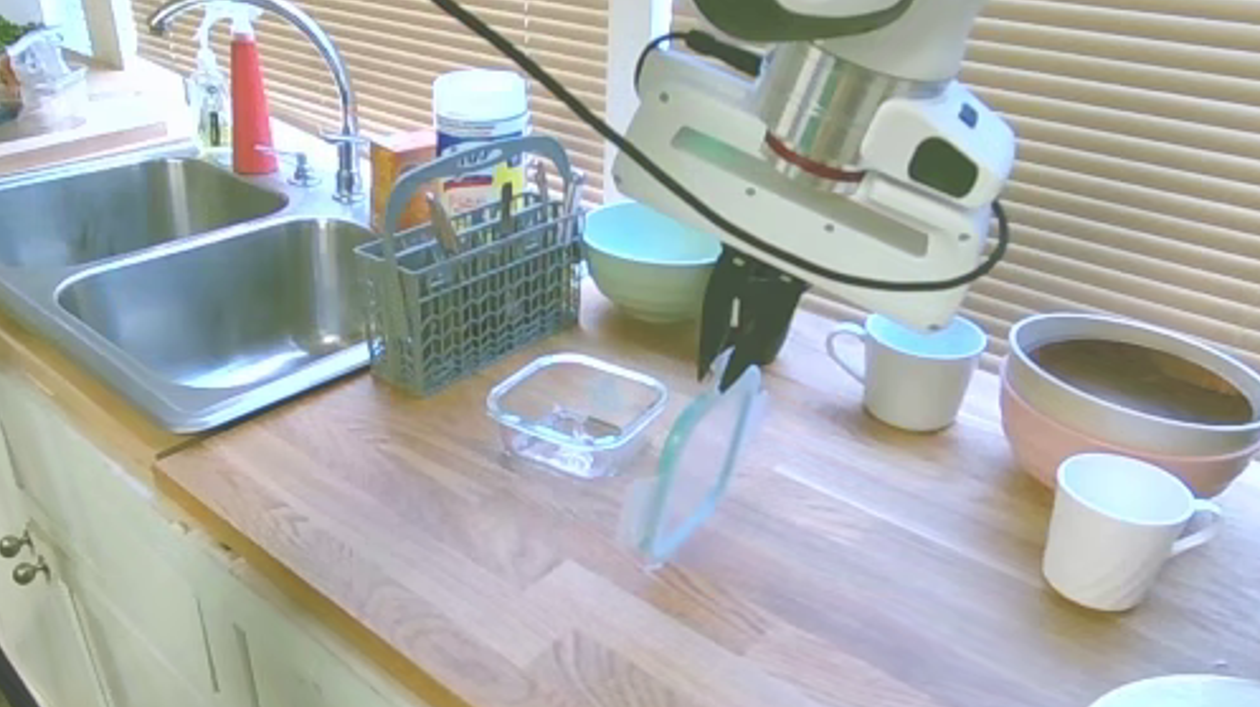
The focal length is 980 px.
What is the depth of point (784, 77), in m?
0.454
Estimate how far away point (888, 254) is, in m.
0.494
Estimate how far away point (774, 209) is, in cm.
50.9
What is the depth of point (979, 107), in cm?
46.7
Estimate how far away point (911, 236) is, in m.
0.486
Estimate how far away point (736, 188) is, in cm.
51.3
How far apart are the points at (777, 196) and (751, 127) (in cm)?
3.8
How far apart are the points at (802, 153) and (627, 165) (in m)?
0.099
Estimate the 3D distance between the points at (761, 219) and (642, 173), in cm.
6.9
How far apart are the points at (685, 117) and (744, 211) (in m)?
0.057
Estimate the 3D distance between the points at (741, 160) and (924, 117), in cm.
9.8
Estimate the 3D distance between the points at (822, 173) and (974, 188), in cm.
6.9
